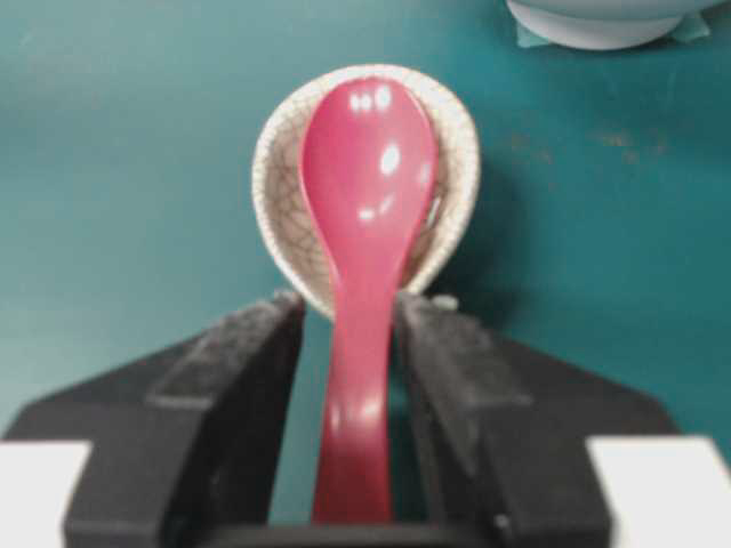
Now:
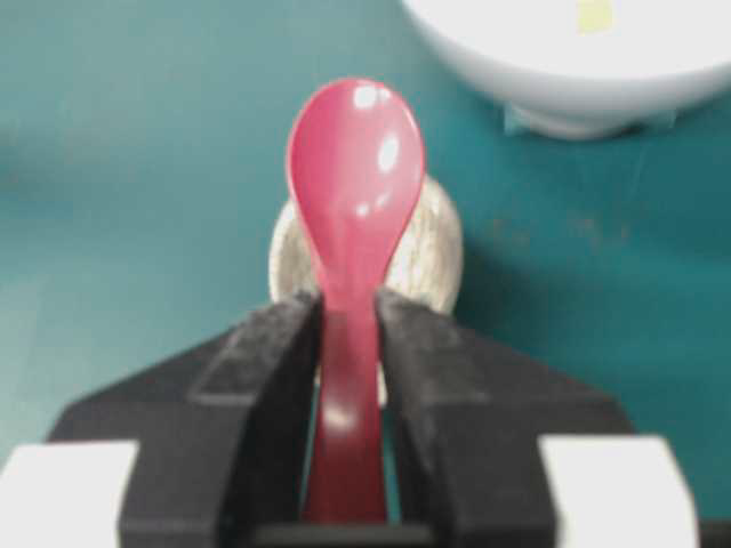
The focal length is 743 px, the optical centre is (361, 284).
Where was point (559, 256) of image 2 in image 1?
[585, 174]
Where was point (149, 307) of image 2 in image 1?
[118, 240]
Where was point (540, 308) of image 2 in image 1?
[565, 230]
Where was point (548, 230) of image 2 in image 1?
[572, 146]
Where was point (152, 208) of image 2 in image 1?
[125, 136]
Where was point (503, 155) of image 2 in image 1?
[518, 71]
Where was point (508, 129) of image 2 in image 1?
[524, 44]
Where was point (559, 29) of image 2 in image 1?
out of view
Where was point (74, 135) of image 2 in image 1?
[42, 65]
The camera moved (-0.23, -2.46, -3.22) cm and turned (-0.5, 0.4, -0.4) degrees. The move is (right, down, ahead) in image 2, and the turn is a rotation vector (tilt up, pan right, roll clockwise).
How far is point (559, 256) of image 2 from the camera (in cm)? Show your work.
Same point in image 1: (585, 174)
Lens distortion: small
Without the rotation = (585, 174) rotated by (0.5, -0.4, 0.4) degrees = (580, 169)
Disparity in y = 169 - 256 = -87 px
Pixels from centre = 169 - 284 = -115 px
Depth = (focal length · move down - pixels from centre · move ahead) / disparity = (743 · (-2.46) - (-115) · (-3.22)) / (-87) = (-1827.78 - 370.3) / (-87) = -2198.08 / (-87) = 25.3 cm
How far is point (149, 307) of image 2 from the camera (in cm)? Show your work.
Same point in image 1: (118, 240)
Lens distortion: small
Without the rotation = (118, 240) rotated by (0.5, -0.4, 0.4) degrees = (112, 232)
Disparity in y = 232 - 307 = -75 px
Pixels from centre = 232 - 284 = -52 px
Depth = (focal length · move down - pixels from centre · move ahead) / disparity = (743 · (-2.46) - (-52) · (-3.22)) / (-75) = (-1827.78 - 167.44) / (-75) = -1995.22 / (-75) = 26.6 cm
